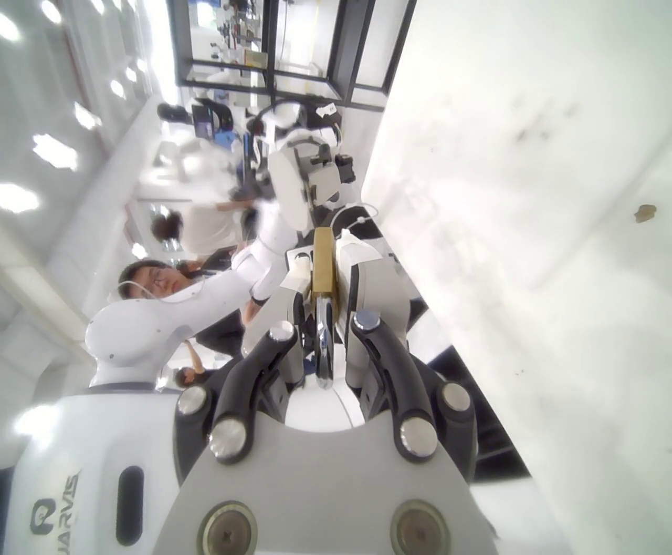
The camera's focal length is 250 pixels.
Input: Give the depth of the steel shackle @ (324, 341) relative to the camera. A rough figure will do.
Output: 10 centimeters
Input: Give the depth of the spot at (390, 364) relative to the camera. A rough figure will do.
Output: 7 centimeters
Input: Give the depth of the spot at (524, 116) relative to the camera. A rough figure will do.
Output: 23 centimeters
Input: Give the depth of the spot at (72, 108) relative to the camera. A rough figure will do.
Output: 336 centimeters
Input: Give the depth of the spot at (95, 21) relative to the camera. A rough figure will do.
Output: 316 centimeters
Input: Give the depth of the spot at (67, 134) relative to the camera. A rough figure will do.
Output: 341 centimeters
